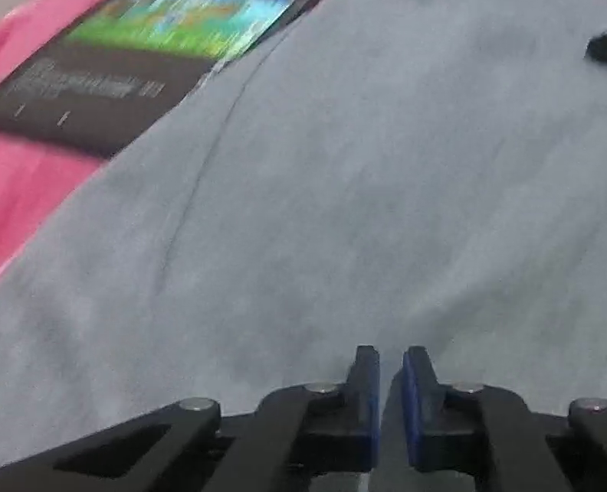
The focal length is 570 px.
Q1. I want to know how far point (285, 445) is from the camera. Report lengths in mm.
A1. 81 mm

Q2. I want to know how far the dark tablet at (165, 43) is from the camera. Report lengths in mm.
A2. 320 mm

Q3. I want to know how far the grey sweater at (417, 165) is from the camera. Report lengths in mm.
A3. 203 mm

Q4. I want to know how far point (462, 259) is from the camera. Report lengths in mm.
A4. 177 mm

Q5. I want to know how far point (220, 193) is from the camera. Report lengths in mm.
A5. 196 mm

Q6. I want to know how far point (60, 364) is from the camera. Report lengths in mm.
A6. 159 mm

